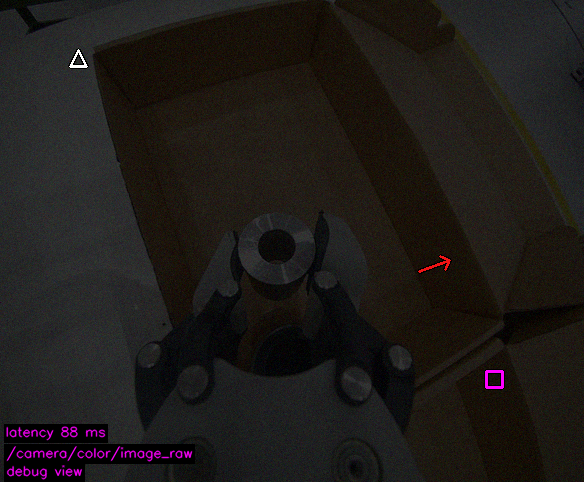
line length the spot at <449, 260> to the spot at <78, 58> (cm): 43.9
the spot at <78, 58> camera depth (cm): 22.8
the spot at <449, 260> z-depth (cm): 17.1
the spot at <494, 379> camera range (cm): 15.7
